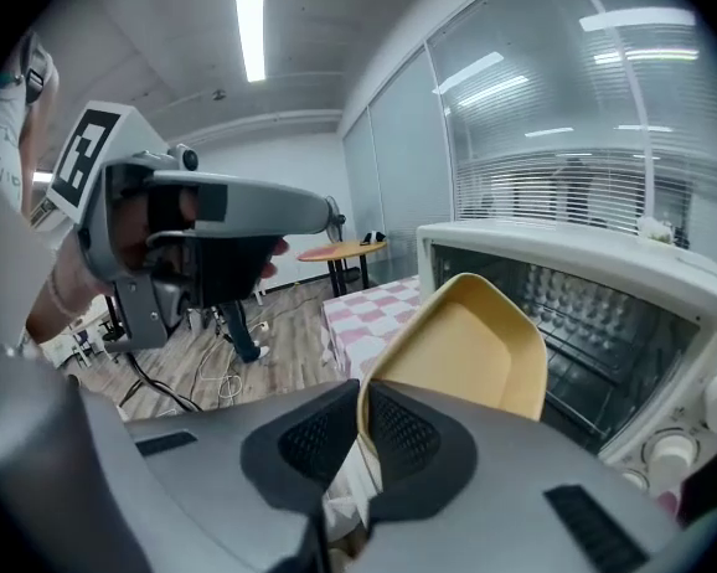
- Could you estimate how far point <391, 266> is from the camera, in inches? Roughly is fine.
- 90in
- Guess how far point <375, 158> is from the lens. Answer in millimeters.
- 1912mm
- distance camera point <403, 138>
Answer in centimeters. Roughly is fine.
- 137cm
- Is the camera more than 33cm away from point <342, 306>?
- yes
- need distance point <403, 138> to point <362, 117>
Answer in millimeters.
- 994mm
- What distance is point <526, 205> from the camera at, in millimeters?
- 685mm
